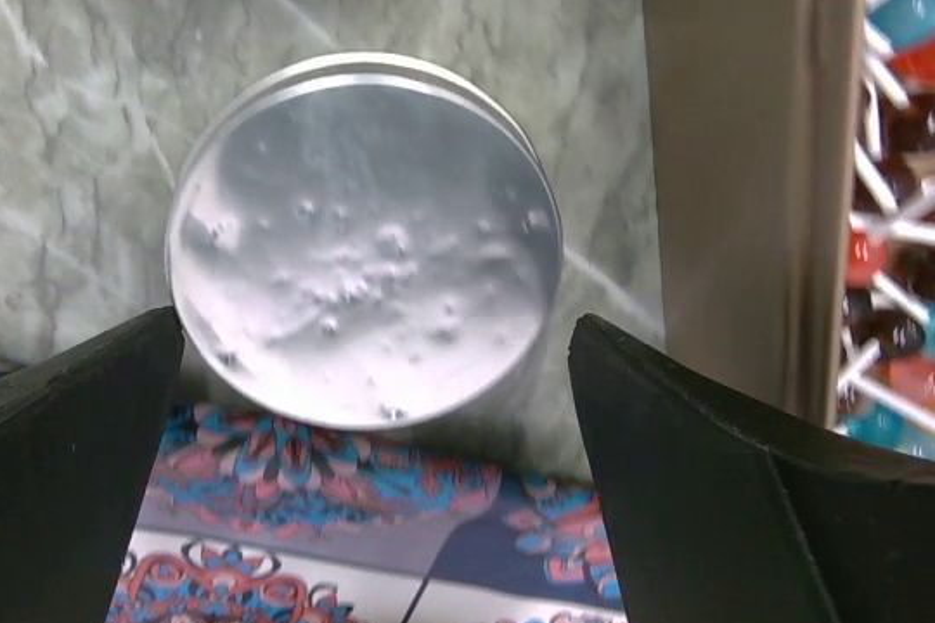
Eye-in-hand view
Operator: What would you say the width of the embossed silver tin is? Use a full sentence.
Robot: To grasp the embossed silver tin, the gripper must open about 83mm.
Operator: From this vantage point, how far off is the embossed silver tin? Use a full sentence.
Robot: The distance between the lens and the embossed silver tin is 142mm.
